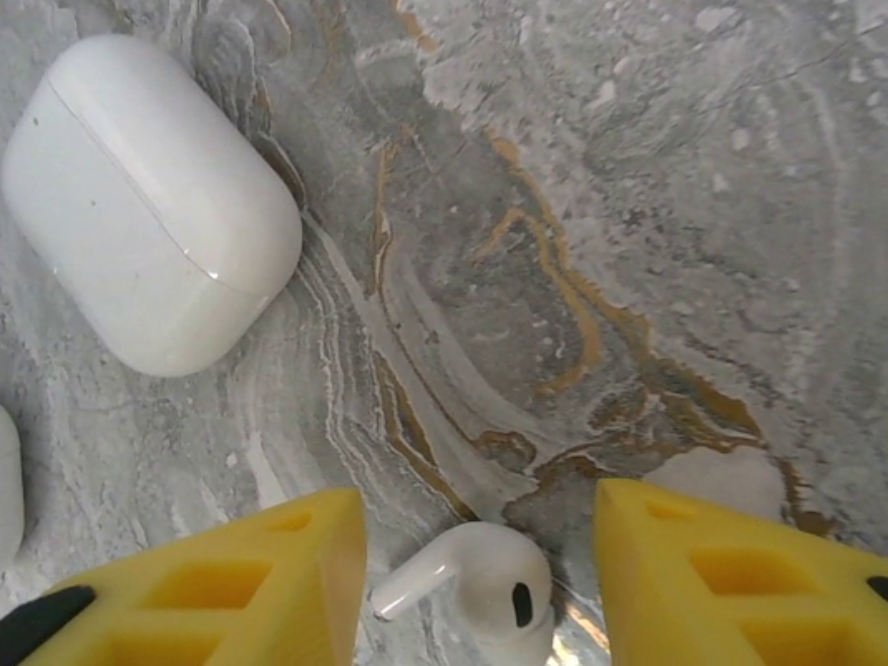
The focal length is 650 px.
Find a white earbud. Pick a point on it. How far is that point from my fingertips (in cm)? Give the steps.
Where the fingertips would meet: pixel (479, 513), depth ~ 9.3 cm
White earbud: pixel (500, 570), depth ~ 10.1 cm
Forward = object depth - fingertip depth = 10.1 - 9.3 = 0.8 cm
Right of the fingertips ~ 0.3 cm
Down from the fingertips ~ 1.2 cm
Total distance = sqrt(forward**2 + right**2 + down**2) = sqrt(0.8**2 + 0.3**2 + 1.2**2) = 1.5 cm
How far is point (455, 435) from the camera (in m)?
0.110
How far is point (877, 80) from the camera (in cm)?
8.8
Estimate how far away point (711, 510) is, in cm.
7.9
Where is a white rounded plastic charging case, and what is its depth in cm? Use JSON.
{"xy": [158, 216], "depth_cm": 10.5}
